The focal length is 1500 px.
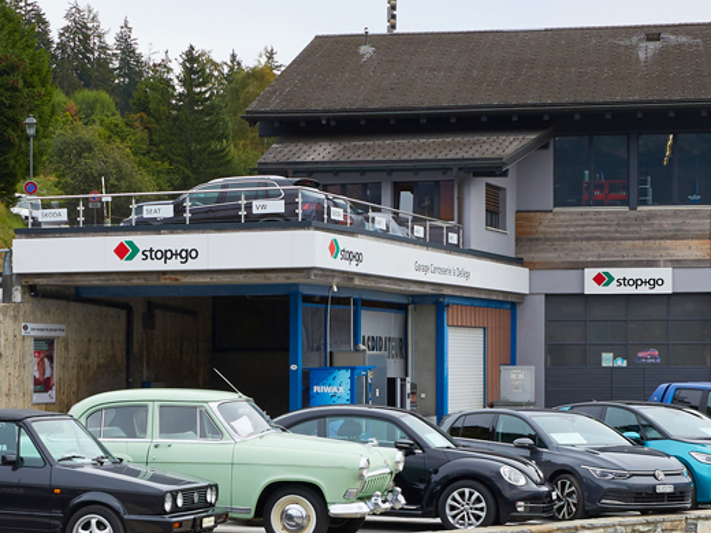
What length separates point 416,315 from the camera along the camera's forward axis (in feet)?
102

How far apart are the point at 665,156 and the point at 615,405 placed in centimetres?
1395

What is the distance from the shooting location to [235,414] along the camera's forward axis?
16.7 meters

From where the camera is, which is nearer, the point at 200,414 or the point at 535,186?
the point at 200,414

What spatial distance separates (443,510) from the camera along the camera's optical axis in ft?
58.0

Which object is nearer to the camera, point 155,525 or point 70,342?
point 155,525

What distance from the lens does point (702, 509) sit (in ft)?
68.6

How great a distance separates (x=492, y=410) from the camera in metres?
20.0

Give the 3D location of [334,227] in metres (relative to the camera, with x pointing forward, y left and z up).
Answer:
(26.13, 0.38, 0.68)

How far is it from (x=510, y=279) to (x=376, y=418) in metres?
15.8

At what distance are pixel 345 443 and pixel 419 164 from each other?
17.4 metres

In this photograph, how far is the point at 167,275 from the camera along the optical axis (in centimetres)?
2631

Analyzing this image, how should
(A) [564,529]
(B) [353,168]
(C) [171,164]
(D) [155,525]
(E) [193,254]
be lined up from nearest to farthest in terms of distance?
(D) [155,525], (A) [564,529], (E) [193,254], (B) [353,168], (C) [171,164]

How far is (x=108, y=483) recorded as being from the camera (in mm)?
14129

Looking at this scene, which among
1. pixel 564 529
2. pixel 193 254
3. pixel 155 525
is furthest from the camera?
pixel 193 254

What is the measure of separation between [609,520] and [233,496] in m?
5.00

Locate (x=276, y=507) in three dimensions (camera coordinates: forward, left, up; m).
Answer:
(16.06, 0.85, -2.58)

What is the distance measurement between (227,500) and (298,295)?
11.0 meters

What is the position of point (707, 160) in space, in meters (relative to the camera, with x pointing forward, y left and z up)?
(34.77, -8.12, 2.45)

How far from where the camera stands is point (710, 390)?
23.8m

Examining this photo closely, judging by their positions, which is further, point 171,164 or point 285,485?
point 171,164

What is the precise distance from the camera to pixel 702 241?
34.3 meters

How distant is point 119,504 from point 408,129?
905 inches
